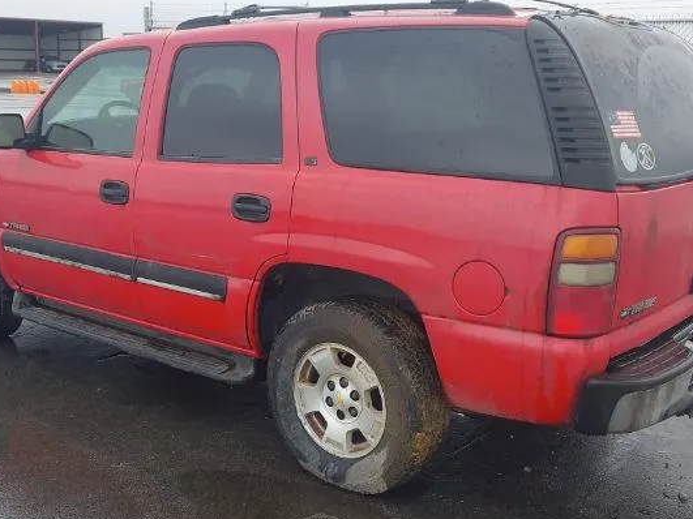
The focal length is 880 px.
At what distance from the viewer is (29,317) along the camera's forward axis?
5.11 m

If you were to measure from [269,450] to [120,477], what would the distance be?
0.71 m

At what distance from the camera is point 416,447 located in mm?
3540

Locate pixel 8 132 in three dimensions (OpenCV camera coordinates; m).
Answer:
(-1.88, -0.71, 4.85)

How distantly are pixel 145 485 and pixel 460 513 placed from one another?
1362 mm

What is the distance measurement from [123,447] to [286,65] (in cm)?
196

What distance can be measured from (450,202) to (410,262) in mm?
279

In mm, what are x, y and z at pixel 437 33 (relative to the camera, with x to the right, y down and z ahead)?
(349, -869, 3438)

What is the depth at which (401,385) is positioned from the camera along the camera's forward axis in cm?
349

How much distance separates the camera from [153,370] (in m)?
5.27

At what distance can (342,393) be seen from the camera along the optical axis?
3.75 meters

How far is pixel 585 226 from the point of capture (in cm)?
304

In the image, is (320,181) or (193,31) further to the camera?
(193,31)

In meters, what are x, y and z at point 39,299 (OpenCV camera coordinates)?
(-1.82, 0.24, 5.17)

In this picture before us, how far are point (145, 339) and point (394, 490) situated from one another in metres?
1.56

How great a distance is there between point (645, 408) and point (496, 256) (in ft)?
2.53

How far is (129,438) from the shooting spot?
4.29 metres

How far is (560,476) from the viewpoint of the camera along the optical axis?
4.02 m

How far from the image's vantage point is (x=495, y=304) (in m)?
3.20

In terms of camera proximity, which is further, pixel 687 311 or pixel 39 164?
pixel 39 164
